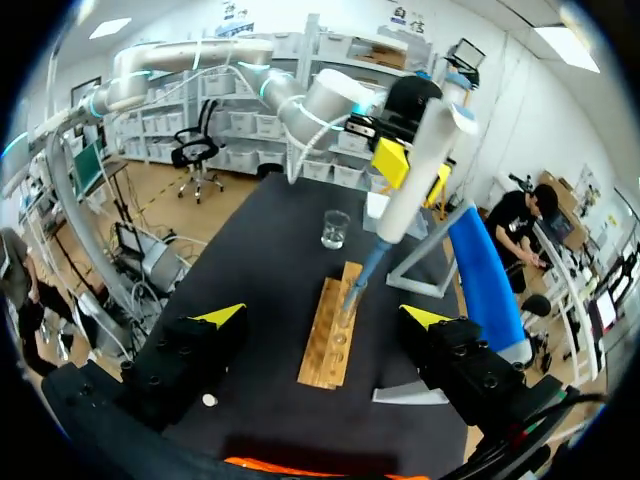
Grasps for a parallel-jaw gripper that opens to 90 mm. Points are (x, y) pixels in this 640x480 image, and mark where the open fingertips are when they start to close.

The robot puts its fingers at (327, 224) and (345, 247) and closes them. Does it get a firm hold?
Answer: No

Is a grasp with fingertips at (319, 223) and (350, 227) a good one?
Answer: Yes

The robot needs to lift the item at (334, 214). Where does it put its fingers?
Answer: [[319, 224], [350, 230]]

